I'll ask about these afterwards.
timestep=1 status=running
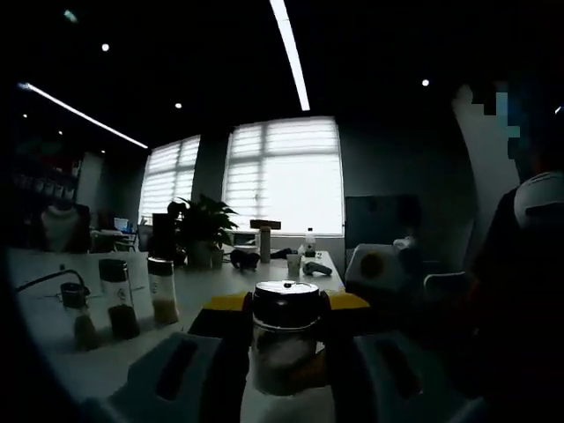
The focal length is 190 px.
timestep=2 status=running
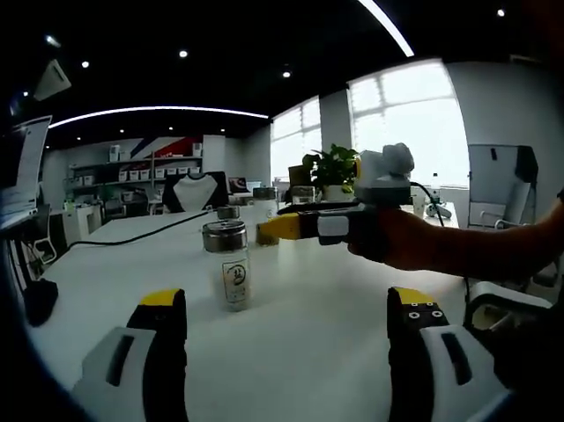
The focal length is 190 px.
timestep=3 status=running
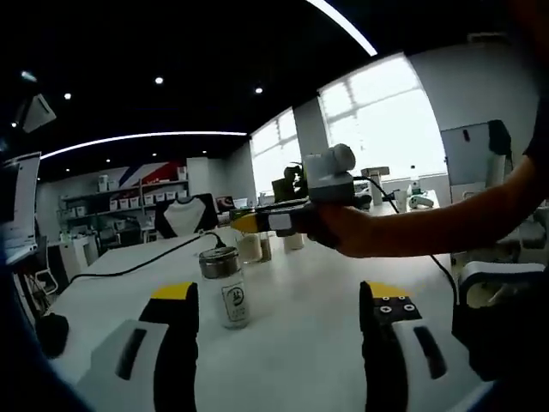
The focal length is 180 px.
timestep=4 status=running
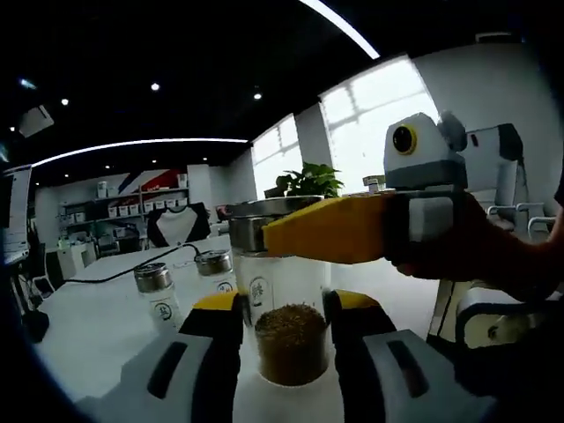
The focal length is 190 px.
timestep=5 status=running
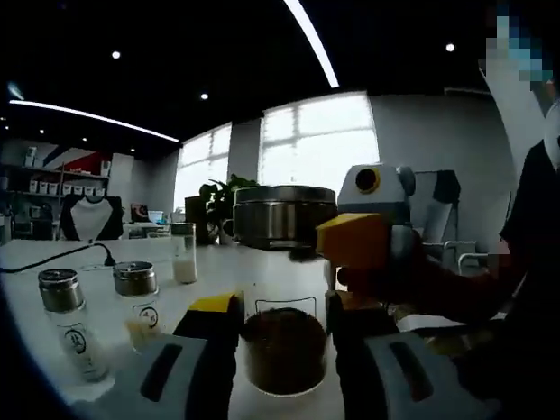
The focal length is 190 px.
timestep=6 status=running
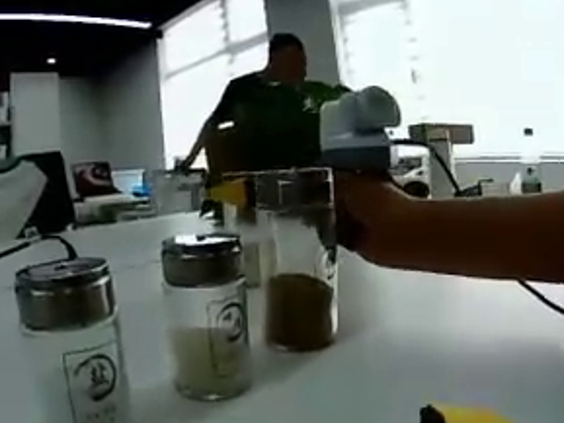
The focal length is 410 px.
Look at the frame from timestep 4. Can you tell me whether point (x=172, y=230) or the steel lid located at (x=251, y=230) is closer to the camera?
steel lid located at (x=251, y=230)
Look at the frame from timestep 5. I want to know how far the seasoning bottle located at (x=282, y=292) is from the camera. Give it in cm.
8
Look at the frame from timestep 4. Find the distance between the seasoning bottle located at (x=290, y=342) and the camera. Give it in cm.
8
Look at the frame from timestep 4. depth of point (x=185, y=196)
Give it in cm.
448
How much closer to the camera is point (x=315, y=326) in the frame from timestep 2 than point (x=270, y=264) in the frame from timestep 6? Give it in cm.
13
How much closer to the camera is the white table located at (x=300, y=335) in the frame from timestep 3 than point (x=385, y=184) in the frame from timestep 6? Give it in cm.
20
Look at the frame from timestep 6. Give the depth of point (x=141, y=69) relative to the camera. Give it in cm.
441
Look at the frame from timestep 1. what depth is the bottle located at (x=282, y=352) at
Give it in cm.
9
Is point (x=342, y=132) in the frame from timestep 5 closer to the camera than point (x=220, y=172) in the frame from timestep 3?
yes
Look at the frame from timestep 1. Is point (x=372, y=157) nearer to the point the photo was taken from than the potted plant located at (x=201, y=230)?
no
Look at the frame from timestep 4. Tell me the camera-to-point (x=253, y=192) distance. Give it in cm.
451
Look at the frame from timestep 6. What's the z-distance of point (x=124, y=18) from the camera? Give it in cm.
355
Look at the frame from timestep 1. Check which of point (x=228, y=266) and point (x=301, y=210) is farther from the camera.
point (x=301, y=210)
